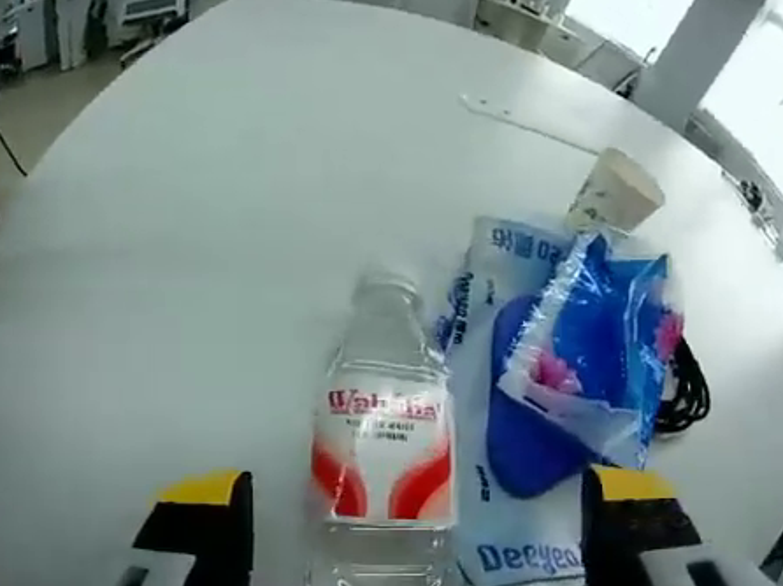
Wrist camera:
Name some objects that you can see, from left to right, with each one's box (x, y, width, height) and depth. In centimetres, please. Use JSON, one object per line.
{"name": "blue and white plastic package", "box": [493, 235, 190, 262], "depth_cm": 18.8}
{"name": "paper cup", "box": [565, 147, 100, 86], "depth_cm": 24.6}
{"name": "coiled black cable", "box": [655, 337, 56, 96], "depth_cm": 22.0}

